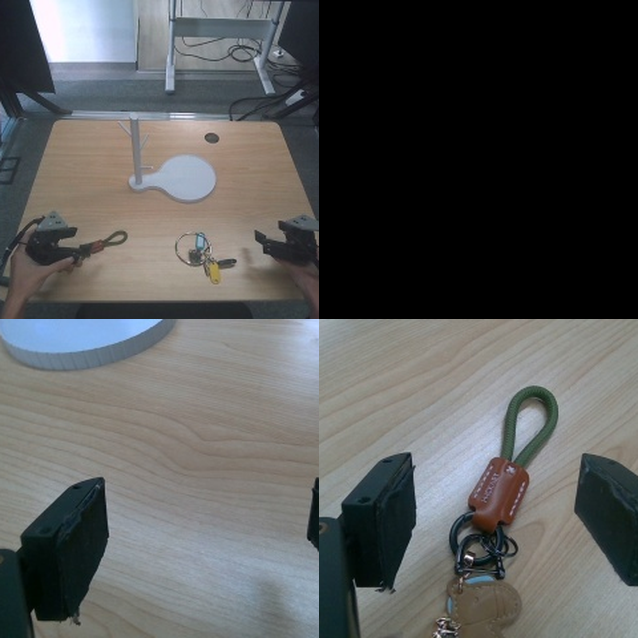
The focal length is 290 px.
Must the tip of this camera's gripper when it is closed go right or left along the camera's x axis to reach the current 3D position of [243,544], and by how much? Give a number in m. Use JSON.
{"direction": "right", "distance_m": 0.023}

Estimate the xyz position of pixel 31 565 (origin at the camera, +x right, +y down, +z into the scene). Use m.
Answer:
(-0.029, 0.020, 0.069)

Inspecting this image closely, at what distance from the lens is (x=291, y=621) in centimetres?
11.6

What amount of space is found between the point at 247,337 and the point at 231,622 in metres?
0.226

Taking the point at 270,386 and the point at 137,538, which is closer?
the point at 137,538

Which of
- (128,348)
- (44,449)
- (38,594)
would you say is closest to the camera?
(38,594)

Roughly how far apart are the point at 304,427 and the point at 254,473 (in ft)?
0.166

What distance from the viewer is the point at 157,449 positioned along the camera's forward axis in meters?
0.180

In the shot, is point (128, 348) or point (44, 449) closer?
point (44, 449)

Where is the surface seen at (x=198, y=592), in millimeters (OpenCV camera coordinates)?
(18, 51, 128)

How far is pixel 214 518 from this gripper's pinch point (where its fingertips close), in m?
0.040

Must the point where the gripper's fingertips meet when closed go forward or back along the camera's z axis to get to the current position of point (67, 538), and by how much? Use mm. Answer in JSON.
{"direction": "back", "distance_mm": 40}

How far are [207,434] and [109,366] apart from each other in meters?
0.111

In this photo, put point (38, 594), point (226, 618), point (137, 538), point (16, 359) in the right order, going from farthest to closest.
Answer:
point (16, 359), point (137, 538), point (226, 618), point (38, 594)

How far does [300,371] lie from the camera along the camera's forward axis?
207mm

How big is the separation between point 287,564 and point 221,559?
31mm

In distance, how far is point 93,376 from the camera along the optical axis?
0.234 metres

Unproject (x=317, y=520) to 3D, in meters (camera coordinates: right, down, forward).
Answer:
(0.051, 0.014, 0.089)

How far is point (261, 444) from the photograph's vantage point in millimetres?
172

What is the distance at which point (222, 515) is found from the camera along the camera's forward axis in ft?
0.487

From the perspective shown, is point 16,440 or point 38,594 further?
point 16,440

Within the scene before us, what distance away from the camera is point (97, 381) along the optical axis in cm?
23.0

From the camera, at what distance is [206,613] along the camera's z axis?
4.84 inches

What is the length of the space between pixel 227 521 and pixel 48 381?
184 mm

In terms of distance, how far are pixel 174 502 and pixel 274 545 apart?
0.055 m

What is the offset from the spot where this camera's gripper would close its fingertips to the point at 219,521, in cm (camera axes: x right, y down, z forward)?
(1.3, 1.4, 3.6)

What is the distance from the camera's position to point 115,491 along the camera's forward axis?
166mm
